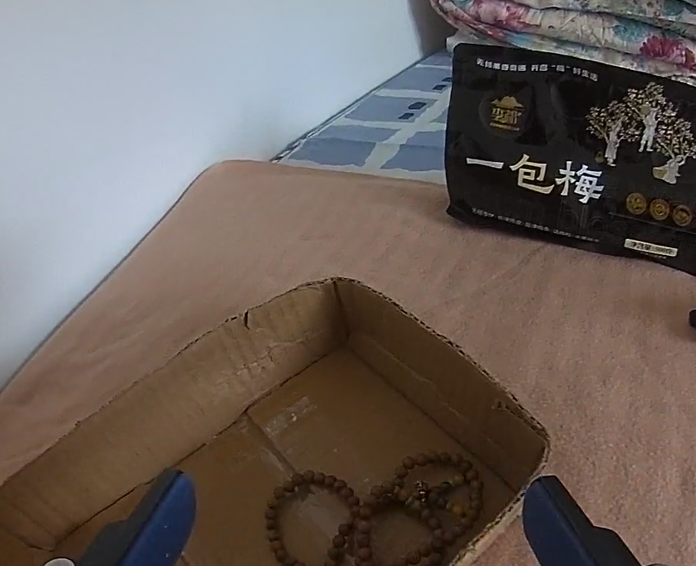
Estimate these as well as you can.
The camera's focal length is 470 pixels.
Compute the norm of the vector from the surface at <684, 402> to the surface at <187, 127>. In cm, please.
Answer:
Approximately 54.3 cm.
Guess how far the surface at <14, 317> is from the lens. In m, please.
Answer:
Depth: 0.365 m.
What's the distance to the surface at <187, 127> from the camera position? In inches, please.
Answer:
Roughly 20.0 in from the viewpoint.
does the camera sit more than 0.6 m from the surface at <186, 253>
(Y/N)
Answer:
N
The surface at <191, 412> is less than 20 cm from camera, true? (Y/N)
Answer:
N
